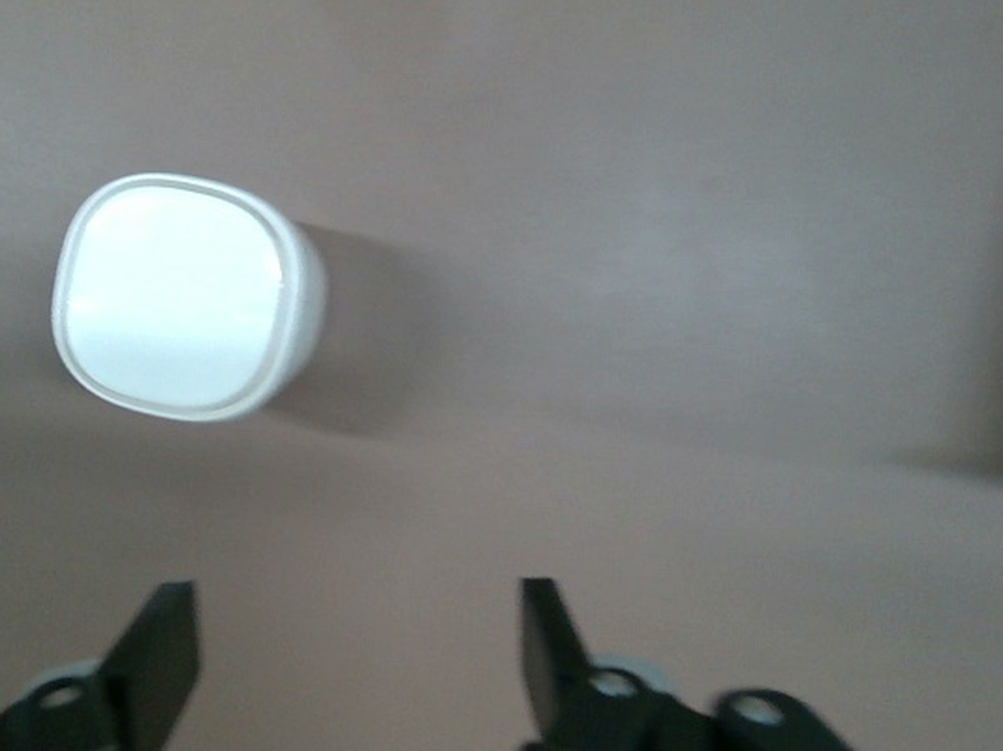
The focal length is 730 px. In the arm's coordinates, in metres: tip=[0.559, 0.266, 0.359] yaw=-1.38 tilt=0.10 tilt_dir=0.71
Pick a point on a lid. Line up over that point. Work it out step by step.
Lid: at (173, 308)
Where the gripper would land: (425, 392)
Offset right in the image ≈ -0.129 m
Offset up in the image ≈ 0.063 m
Image right, in the arm's axes = (cos(yaw), sin(yaw)) = (cos(-1.38), sin(-1.38)) = (0.190, -0.982)
Image up, in the arm's axes = (-sin(yaw), cos(yaw)) = (0.982, 0.190)
Move = offset right × image right + offset up × image up = -0.129 × (0.190, -0.982) + 0.063 × (0.982, 0.190) = (0.037, 0.139) m
New position = tip + move = (0.559, 0.266) + (0.037, 0.139) = (0.596, 0.405) m
Length of the move = √(0.037² + 0.139²) = 0.144 m
Lined up already (within 0.02 m)? 0.144 ≥ 0.02, so no
